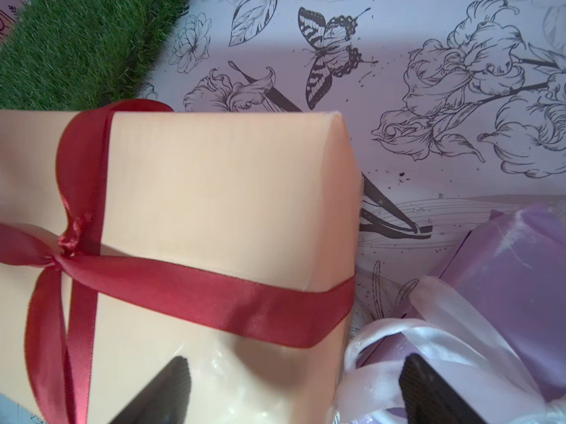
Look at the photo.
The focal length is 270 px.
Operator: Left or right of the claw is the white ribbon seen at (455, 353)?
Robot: right
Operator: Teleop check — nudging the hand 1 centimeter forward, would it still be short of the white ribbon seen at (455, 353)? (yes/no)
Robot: yes
